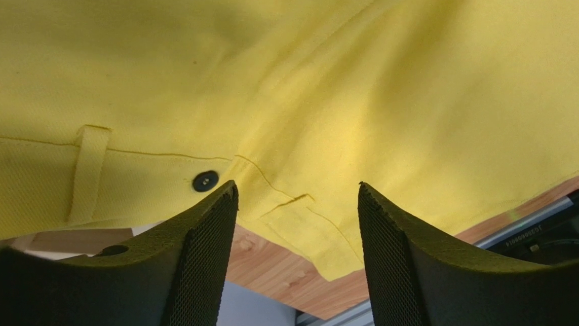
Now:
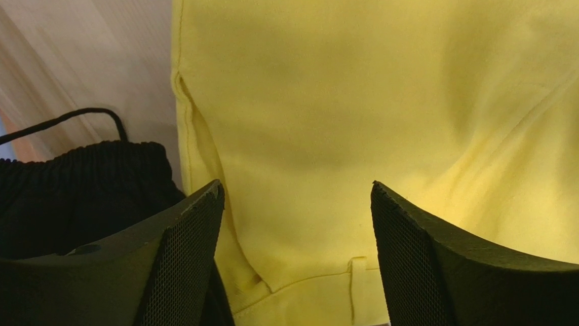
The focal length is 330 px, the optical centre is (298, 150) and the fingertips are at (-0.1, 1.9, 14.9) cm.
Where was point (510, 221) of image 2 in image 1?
[310, 138]
